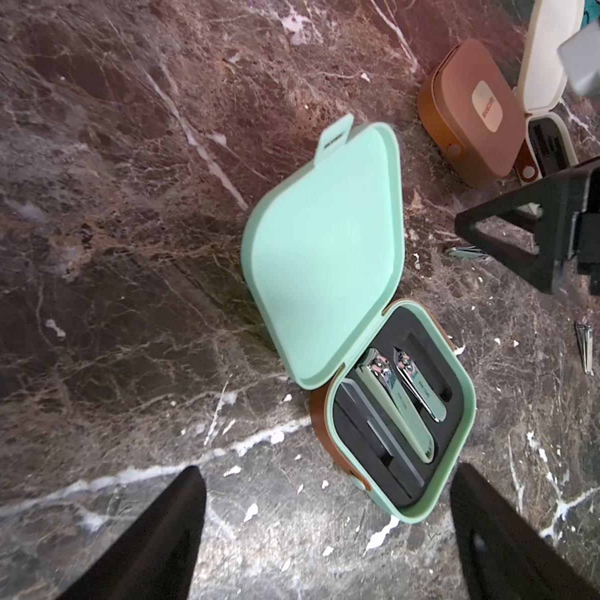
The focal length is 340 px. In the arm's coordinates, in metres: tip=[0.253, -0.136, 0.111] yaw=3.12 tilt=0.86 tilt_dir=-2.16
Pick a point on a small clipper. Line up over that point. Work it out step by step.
Small clipper: pixel (409, 373)
Going straight down, the gripper lands at: (225, 432)
Offset right in the image ≈ 0.115 m
Offset up in the image ≈ 0.028 m
Image right, in the arm's axes = (cos(yaw), sin(yaw)) = (cos(3.12), sin(3.12)) = (-1.000, 0.022)
Image up, in the arm's axes = (-sin(yaw), cos(yaw)) = (-0.022, -1.000)
Move = offset right × image right + offset up × image up = 0.115 × (-1.000, 0.022) + 0.028 × (-0.022, -1.000) = (-0.116, -0.025) m
New position = tip + move = (0.253, -0.136) + (-0.116, -0.025) = (0.137, -0.161) m
Length of the move = √((-0.116)² + (-0.025)²) = 0.119 m
Already lined up (within 0.02 m)? 0.119 ≥ 0.02, so no
